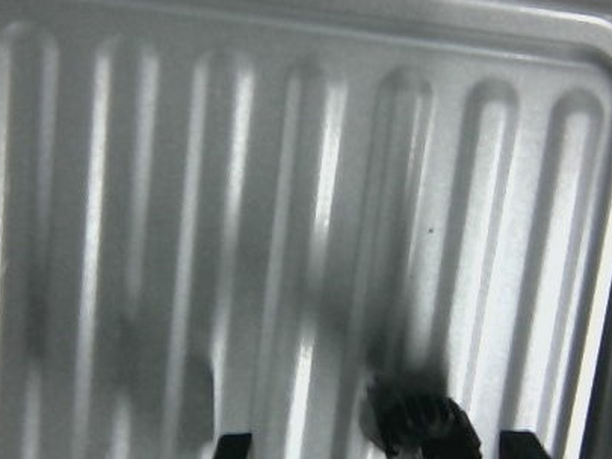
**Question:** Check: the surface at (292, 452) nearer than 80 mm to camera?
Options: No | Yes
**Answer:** No

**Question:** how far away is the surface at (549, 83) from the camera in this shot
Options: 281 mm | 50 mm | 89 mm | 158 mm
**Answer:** 158 mm

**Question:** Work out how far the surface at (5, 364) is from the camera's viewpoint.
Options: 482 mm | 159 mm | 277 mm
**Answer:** 159 mm

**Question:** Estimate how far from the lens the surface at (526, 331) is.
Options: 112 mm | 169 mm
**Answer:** 169 mm

